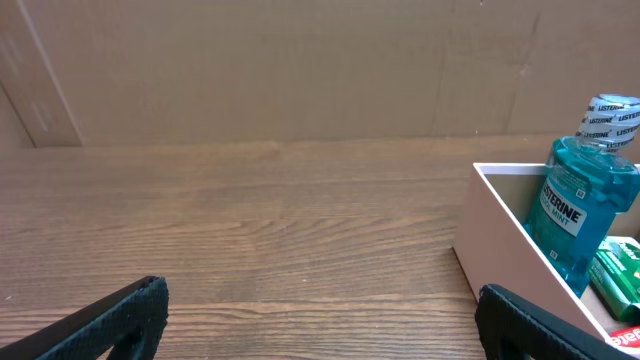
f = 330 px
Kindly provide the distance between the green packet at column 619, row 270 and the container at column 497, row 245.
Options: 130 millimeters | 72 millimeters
130 millimeters
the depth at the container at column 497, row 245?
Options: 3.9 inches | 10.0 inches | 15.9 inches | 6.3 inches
10.0 inches
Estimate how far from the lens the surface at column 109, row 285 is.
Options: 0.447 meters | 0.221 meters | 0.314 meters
0.314 meters
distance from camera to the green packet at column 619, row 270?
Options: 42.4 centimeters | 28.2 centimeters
28.2 centimeters
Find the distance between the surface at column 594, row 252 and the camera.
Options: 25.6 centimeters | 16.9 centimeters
25.6 centimeters
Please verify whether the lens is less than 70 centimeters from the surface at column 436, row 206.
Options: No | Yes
Yes
